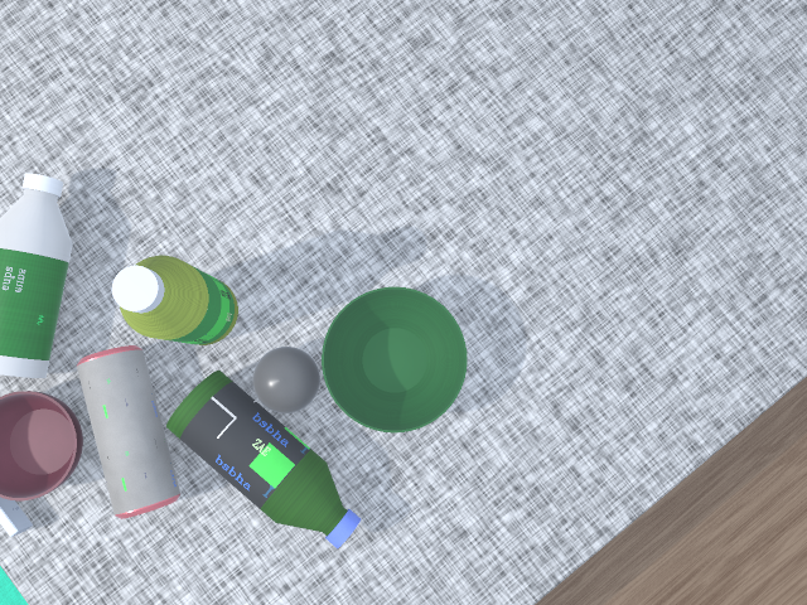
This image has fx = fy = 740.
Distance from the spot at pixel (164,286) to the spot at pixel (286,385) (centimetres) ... 13.7
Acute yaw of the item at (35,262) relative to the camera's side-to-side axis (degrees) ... 81
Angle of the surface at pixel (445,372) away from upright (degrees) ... 33
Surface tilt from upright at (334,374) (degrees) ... 26
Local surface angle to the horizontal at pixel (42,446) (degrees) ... 0
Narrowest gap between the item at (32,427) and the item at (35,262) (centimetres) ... 1.1
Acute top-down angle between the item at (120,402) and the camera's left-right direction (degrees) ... 73
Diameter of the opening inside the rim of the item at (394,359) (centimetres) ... 11.4
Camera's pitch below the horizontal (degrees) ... 84
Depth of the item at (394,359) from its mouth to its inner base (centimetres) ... 4.9
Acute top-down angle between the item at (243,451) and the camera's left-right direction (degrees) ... 40
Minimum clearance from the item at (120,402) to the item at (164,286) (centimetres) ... 2.6
